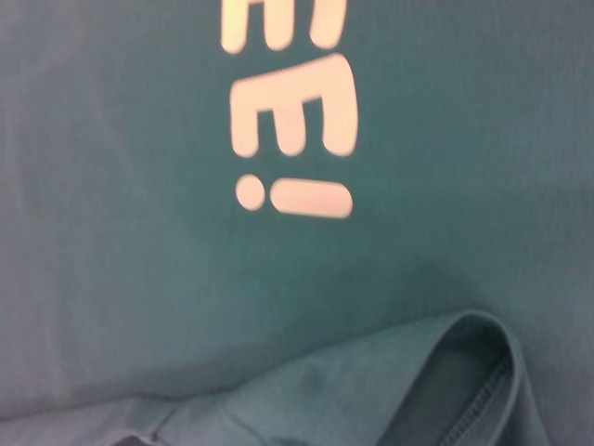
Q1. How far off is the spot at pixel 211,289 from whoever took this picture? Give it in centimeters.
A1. Around 23.7 centimeters.

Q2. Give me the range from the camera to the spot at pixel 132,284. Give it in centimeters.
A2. The depth is 26.1 centimeters.

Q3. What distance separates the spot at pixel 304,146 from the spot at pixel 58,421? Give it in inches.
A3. Approximately 7.4 inches.

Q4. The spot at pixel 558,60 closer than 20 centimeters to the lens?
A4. Yes.

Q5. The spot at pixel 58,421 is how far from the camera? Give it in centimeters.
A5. That's 28.0 centimeters.

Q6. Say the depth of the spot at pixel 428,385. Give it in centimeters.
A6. Roughly 18.7 centimeters.

